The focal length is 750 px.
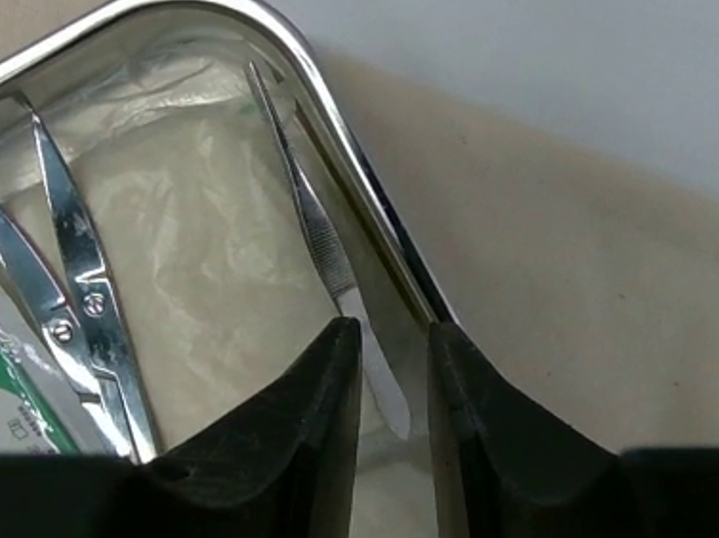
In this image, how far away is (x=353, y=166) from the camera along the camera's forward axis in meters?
0.165

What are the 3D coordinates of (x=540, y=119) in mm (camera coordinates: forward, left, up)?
(193, -47, 39)

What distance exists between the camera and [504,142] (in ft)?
0.634

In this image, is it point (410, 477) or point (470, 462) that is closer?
point (470, 462)

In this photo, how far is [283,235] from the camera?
17.1 cm

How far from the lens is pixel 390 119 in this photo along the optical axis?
0.189 m

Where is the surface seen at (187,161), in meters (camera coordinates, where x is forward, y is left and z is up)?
(0.167, 0.038, 0.024)

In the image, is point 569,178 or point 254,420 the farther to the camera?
point 569,178

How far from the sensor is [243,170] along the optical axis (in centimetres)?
16.8

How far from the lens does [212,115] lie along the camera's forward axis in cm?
16.7

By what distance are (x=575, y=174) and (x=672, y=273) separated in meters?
0.038

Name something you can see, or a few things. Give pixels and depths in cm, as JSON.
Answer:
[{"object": "tray", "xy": [199, 205], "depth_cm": 16.9}]

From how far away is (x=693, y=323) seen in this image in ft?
0.658

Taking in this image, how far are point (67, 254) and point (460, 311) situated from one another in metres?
0.096

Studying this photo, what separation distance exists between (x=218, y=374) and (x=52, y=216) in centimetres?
5.1

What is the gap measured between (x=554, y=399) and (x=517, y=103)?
80mm

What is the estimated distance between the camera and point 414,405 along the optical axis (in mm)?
181

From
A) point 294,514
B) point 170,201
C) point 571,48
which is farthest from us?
point 571,48
